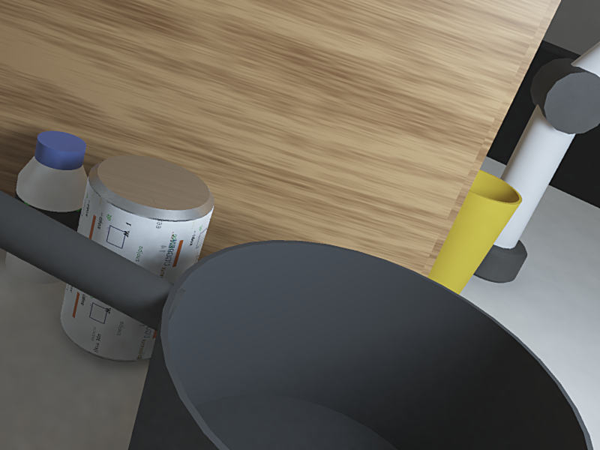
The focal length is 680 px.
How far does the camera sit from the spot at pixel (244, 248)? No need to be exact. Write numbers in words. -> Thirty-six centimetres.
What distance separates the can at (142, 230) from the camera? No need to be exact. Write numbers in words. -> Thirty-seven centimetres.
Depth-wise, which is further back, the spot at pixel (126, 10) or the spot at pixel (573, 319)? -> The spot at pixel (573, 319).
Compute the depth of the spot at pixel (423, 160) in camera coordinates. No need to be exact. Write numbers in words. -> Forty-seven centimetres.
